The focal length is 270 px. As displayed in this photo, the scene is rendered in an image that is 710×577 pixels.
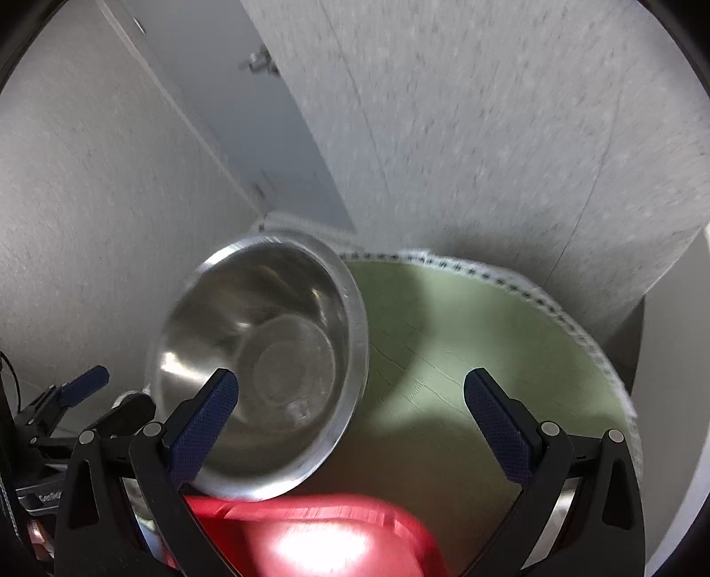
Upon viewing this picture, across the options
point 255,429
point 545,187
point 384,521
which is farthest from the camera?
point 545,187

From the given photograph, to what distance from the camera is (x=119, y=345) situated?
3.896 feet

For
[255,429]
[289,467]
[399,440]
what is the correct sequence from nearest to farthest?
[289,467]
[399,440]
[255,429]

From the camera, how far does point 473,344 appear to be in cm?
18.9

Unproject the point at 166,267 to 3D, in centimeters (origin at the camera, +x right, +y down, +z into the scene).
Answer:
(-109.2, -13.5, 134.7)

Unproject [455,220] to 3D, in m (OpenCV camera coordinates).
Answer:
(0.317, -0.216, 0.786)

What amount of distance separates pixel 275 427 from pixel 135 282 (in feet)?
5.010

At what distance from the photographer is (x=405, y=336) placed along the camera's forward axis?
8.37 inches

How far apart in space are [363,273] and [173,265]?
1.567 m

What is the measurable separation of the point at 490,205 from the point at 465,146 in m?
0.185

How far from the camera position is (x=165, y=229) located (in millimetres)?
1255

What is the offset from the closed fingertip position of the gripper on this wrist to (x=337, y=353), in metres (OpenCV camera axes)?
(-0.013, 0.016, 0.095)

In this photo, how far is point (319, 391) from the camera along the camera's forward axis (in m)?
0.217

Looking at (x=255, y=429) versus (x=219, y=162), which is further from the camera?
(x=219, y=162)

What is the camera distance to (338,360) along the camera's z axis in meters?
0.222

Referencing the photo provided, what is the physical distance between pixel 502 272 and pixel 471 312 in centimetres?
4.9

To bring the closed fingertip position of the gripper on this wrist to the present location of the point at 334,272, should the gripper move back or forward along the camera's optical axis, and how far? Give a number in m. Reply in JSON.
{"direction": "forward", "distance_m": 0.046}

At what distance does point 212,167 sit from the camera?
4.425 feet

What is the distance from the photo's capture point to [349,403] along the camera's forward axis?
0.139m

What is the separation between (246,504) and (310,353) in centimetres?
14.0

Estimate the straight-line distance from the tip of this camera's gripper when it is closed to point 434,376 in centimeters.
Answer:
9.1

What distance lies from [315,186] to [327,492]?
1.190 m

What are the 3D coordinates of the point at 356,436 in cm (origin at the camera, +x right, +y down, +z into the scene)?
(0.3, 11.3, 19.2)

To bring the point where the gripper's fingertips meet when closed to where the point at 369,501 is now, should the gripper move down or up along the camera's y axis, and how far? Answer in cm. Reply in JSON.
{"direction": "down", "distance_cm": 6.1}

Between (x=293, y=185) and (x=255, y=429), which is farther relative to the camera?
(x=293, y=185)

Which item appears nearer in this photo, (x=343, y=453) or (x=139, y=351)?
(x=343, y=453)

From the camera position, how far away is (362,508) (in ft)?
0.322
